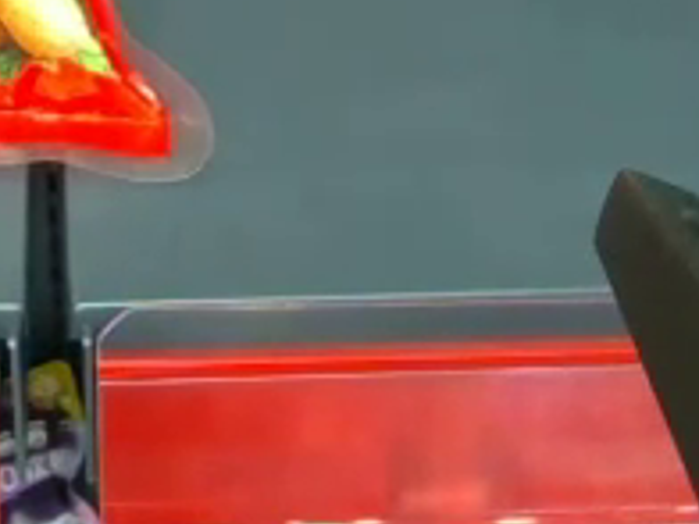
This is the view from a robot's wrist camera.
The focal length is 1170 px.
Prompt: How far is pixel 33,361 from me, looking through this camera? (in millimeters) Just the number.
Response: 279

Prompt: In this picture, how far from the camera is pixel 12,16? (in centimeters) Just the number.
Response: 28.7

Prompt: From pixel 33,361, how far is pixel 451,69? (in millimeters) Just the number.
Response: 144

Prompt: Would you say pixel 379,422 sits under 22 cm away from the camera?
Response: no

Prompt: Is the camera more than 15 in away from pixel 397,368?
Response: no

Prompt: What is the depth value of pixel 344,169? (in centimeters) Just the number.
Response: 31.1

